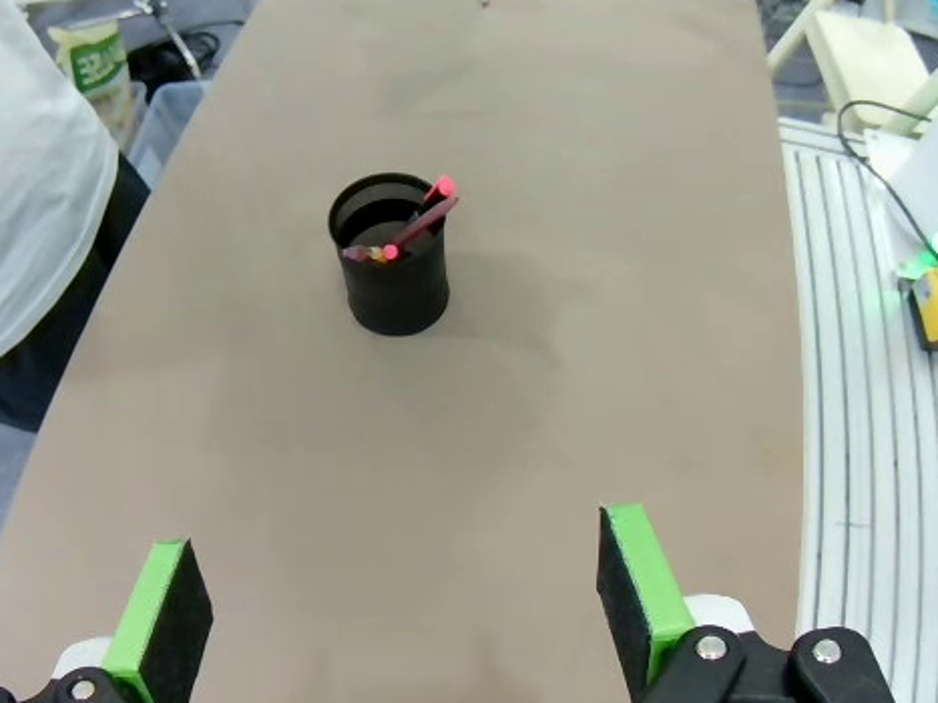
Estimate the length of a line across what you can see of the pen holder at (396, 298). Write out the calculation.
Actual size ≈ 12.4 cm
Edge pixels: (373, 175), (415, 332)
Size in the image = √((415 - 373)² + (332 - 175)²) = 163 px
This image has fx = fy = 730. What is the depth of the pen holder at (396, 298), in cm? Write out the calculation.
Distance = focal length · actual size / size in the image = 730 · 12.4 / 163 = 55.5 cm
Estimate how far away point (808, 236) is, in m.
0.747
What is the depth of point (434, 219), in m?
0.484
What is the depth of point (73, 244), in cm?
74.9
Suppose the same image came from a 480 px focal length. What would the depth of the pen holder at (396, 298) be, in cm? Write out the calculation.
Distance = focal length · actual size / size in the image = 480 · 12.4 / 163 = 36.5 cm
